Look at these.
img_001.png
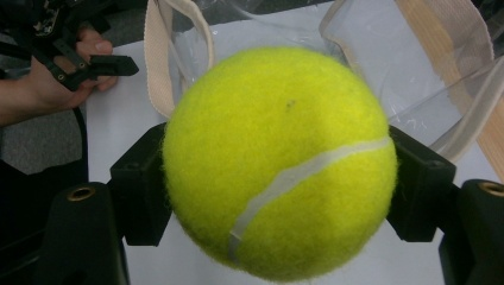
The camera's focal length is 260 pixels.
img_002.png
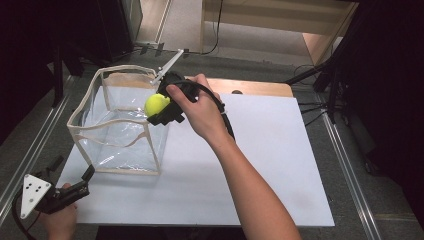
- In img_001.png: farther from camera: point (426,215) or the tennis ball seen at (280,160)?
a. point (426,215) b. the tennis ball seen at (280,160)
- a
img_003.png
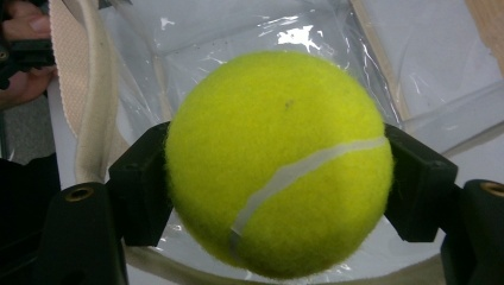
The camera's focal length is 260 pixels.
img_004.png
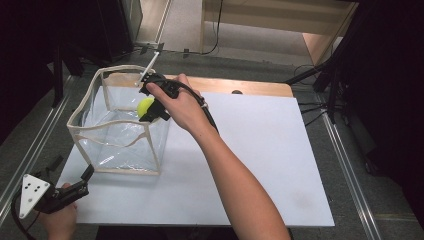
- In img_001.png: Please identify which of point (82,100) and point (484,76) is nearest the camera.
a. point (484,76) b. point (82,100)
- a
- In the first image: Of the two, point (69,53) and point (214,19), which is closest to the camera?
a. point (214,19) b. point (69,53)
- b
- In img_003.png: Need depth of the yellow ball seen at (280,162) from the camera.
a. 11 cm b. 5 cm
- b
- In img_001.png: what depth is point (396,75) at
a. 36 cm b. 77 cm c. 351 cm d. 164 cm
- a
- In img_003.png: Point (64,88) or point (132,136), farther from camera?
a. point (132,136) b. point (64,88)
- a
